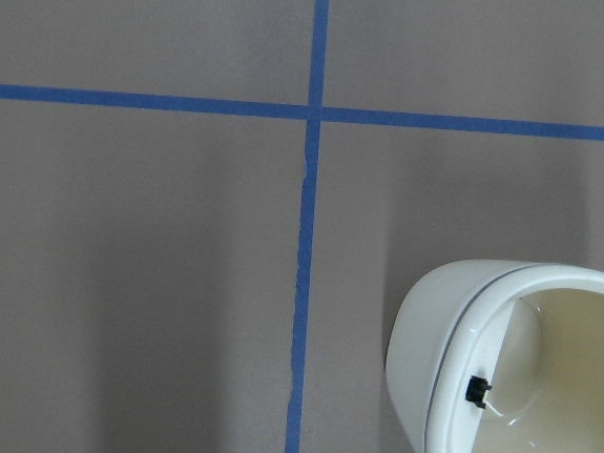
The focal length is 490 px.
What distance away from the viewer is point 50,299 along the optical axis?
342 millimetres

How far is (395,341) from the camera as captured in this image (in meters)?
0.324

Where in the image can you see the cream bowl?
(461, 350)

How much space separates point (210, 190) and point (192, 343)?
0.357 feet

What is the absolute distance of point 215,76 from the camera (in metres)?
0.345

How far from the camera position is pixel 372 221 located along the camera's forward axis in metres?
0.348

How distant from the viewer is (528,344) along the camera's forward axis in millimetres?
343

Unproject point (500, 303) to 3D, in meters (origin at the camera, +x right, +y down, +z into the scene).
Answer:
(0.086, 0.033, 0.209)

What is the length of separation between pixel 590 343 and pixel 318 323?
0.573 feet

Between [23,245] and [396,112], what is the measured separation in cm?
27.9

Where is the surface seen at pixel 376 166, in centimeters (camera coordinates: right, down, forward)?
(5.3, -4.3, 34.8)

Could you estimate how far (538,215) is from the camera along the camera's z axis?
0.351m

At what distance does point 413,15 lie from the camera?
349 millimetres

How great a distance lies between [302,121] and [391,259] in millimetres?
117

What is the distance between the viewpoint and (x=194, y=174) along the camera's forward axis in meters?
0.344
